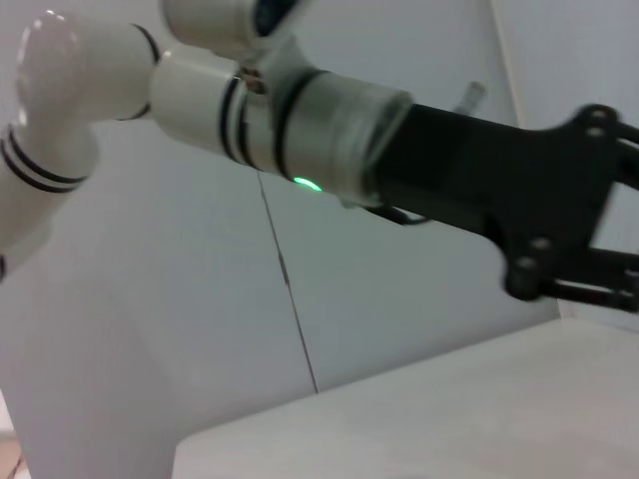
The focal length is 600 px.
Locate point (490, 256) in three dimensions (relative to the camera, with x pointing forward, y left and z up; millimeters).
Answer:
(945, -256, -25)

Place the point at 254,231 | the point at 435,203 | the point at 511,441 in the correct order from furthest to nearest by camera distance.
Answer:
the point at 254,231 → the point at 511,441 → the point at 435,203

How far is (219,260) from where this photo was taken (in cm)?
85.6

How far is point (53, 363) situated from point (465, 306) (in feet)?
1.965

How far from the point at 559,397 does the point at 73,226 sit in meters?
0.648

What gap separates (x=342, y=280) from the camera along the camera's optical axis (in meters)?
0.897

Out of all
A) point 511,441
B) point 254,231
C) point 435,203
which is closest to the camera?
point 435,203

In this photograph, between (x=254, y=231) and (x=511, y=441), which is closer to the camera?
(x=511, y=441)

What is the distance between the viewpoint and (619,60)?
0.739 meters

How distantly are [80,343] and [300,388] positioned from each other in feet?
1.023

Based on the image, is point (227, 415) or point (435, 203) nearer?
point (435, 203)

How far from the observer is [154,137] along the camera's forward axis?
0.823 metres

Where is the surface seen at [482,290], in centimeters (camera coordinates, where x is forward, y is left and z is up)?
(94.7, -24.4, -7.8)

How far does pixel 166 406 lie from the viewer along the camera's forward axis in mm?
854

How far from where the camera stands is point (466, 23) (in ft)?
2.971

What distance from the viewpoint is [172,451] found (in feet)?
2.815

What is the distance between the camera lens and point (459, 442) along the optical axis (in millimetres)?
653

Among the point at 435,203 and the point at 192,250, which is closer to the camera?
the point at 435,203

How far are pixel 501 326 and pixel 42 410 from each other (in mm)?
678

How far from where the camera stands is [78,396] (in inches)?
32.59

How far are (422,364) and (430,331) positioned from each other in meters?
0.056

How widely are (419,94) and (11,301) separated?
0.635 meters

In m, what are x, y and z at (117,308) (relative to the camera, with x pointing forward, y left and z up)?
(0.832, 0.286, -0.093)
